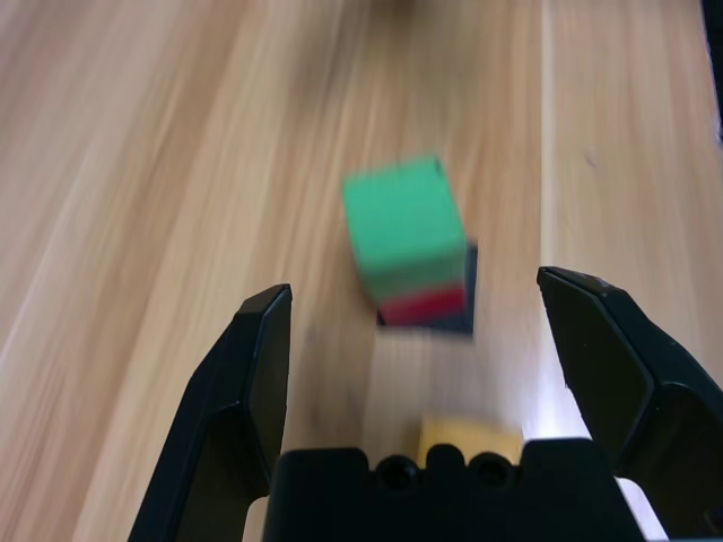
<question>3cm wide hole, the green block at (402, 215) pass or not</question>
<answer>nope</answer>
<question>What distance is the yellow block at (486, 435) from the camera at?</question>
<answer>19.3cm</answer>
